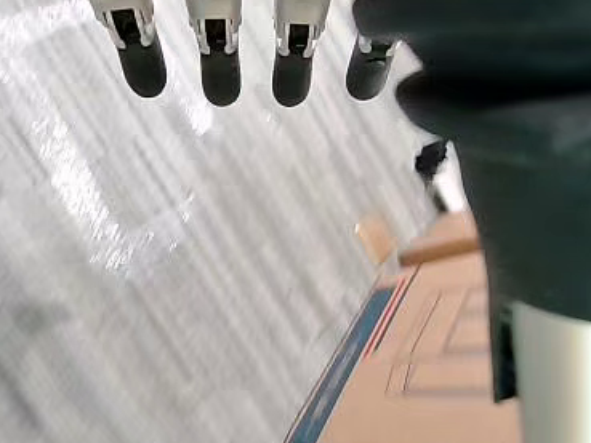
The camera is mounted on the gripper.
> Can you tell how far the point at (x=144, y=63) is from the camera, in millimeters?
156 millimeters
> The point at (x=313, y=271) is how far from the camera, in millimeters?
952 millimeters
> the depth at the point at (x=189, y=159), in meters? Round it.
0.82 meters
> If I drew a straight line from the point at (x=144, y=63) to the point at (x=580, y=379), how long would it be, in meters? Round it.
0.14 meters
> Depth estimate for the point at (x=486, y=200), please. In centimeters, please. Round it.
7 centimeters
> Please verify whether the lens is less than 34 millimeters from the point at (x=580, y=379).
No
